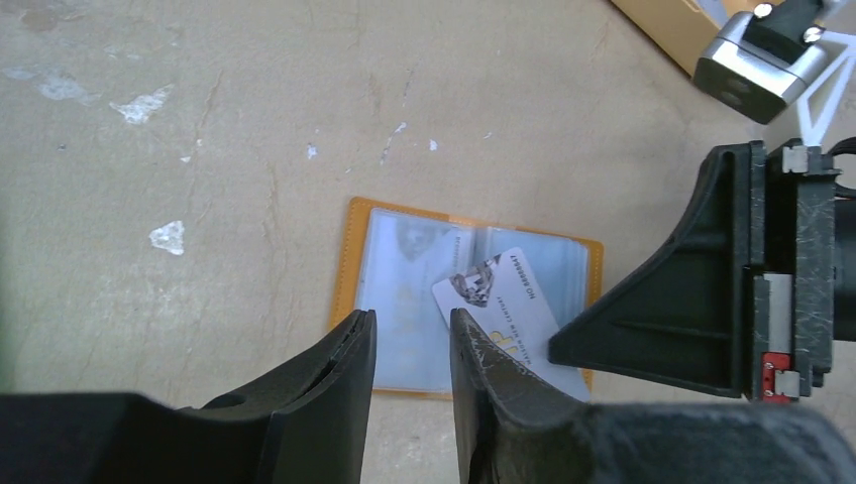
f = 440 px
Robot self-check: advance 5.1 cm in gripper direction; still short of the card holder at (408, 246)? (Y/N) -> Y
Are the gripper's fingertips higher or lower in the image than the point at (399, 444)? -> higher
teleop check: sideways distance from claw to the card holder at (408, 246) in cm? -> 0.7 cm to the left
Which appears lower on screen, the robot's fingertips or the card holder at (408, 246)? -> the robot's fingertips
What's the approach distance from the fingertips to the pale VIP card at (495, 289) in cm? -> 5.9 cm
